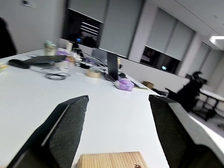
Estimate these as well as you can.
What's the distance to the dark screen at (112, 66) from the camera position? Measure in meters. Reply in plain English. Relative to the camera, the dark screen at (112, 66) sits at a depth of 0.975 meters.
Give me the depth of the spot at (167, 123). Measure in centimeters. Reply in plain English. The spot at (167, 123) lies at roughly 6.9 centimeters from the camera.
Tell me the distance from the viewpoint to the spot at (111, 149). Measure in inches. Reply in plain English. Relative to the camera, the spot at (111, 149) sits at a depth of 10.1 inches.
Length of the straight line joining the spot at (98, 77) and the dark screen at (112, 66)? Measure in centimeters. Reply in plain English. Measured in 3D, the distance from the spot at (98, 77) to the dark screen at (112, 66) is 20.6 centimeters.
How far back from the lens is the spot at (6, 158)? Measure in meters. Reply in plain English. The distance from the camera to the spot at (6, 158) is 0.171 meters.
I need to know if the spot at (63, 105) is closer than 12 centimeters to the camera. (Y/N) Y
